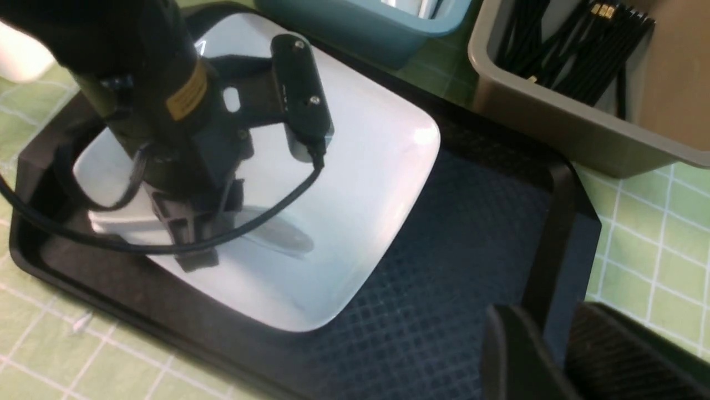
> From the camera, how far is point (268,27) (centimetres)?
47.5 cm
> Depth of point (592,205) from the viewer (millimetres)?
467 mm
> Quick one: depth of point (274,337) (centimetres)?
36.7 cm
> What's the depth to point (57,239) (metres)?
0.375 m
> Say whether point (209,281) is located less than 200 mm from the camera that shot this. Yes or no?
No
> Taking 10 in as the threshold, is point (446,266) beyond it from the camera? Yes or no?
Yes
